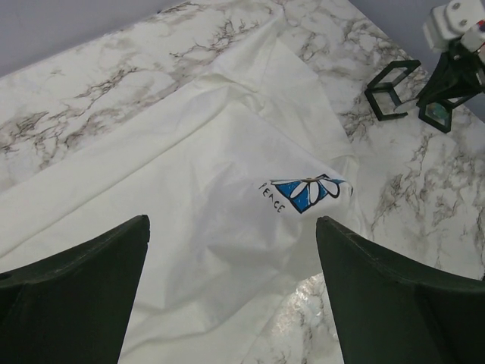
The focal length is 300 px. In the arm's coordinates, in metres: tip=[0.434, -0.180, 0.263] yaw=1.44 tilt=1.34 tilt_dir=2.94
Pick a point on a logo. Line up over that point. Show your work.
Logo: at (304, 193)
Where the gripper would land: (191, 281)
Offset right in the image ≈ 0.091 m
Offset up in the image ≈ 0.067 m
Image right, in the arm's axes = (cos(yaw), sin(yaw)) = (cos(1.44), sin(1.44)) = (0.130, 0.991)
Image up, in the arm's axes = (-sin(yaw), cos(yaw)) = (-0.991, 0.130)
Move = offset right × image right + offset up × image up = 0.091 × (0.130, 0.991) + 0.067 × (-0.991, 0.130) = (-0.055, 0.099) m
Goal = tip + move = (0.434, -0.180) + (-0.055, 0.099) = (0.379, -0.081) m
Length of the move = √((-0.055)² + 0.099²) = 0.113 m
Already lined up (within 0.02 m)? 0.113 ≥ 0.02, so no
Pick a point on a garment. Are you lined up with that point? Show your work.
Garment: at (233, 164)
Where the gripper would land: (191, 281)
Offset right in the image ≈ 0.052 m
Offset up in the image ≈ 0.168 m
Image right, in the arm's axes = (cos(yaw), sin(yaw)) = (cos(1.44), sin(1.44)) = (0.130, 0.991)
Image up, in the arm's axes = (-sin(yaw), cos(yaw)) = (-0.991, 0.130)
Move = offset right × image right + offset up × image up = 0.052 × (0.130, 0.991) + 0.168 × (-0.991, 0.130) = (-0.160, 0.073) m
Goal = tip + move = (0.434, -0.180) + (-0.160, 0.073) = (0.274, -0.107) m
Length of the move = √((-0.160)² + 0.073²) = 0.176 m
Lined up (within 0.02 m)? 0.176 ≥ 0.02, so no
